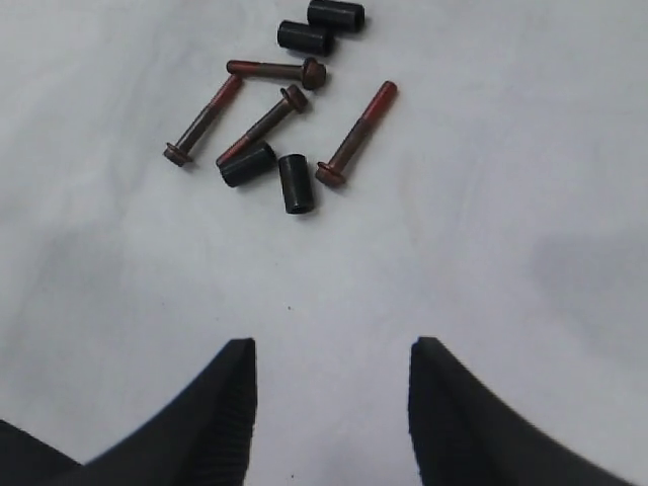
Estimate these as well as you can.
Q1. Depth of the bolts @ x=354, y=135 from the viewer (inches)? Format: JSON
A1. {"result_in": 11.8}

Q2. What distance is the point at x=63, y=386 from the camera at (inches)? Format: JSON
A2. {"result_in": 13.6}

Q3. Distance of the point at x=357, y=157 from the lens (inches)? Format: JSON
A3. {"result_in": 11.9}

Q4. Which is the closer of the two, the point at x=41, y=467 or the point at x=632, y=45? Format: JSON
A4. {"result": "point at x=632, y=45"}

Q5. What is the depth value of the point at x=262, y=231 (inches)? Format: JSON
A5. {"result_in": 12.4}

Q6. please estimate depth for the point at x=551, y=27
(in inches) Format: JSON
A6. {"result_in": 11.0}

